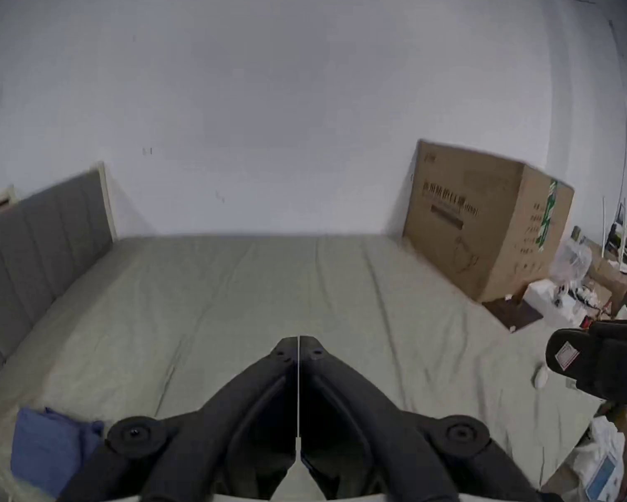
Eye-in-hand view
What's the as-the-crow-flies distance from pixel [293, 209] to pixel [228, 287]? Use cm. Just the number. 50.9
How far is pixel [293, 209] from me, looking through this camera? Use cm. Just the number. 106.0
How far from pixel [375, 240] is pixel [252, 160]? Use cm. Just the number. 67.4
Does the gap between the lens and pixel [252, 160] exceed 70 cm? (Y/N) Y
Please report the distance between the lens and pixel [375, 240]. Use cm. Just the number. 111.0
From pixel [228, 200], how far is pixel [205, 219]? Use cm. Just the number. 14.5
